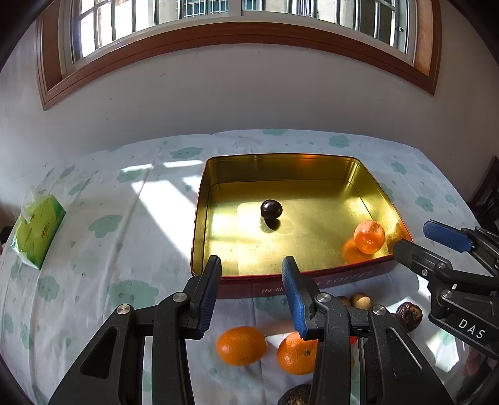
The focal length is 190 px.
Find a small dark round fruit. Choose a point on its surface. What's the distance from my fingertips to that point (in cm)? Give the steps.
Where the fingertips would meet: at (250, 260), depth ≈ 13.1 cm
Small dark round fruit: at (271, 209), depth ≈ 22.9 cm
Ahead = object depth - fingertip depth = 22.9 - 13.1 = 9.8 cm
Right of the fingertips ≈ 2.6 cm
Down from the fingertips ≈ -3.6 cm
Distance = √(ahead² + right² + down²) = √(9.8² + 2.6² + (-3.6)²) = 10.8 cm
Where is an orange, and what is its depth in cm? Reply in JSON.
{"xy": [370, 237], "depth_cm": 18.9}
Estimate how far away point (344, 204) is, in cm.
26.4
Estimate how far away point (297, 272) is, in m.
0.099
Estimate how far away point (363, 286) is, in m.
0.177
